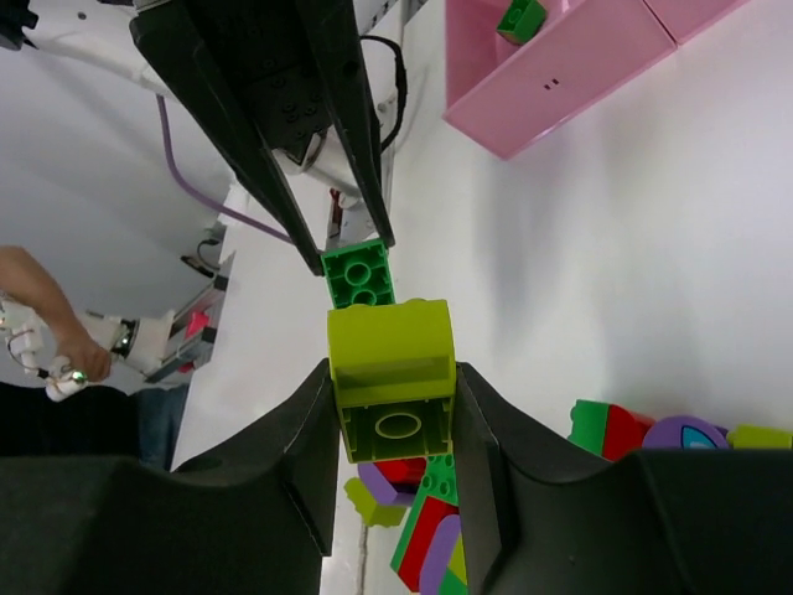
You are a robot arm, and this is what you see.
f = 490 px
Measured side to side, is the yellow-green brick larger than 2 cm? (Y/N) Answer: Y
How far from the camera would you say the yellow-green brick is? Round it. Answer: around 12 cm
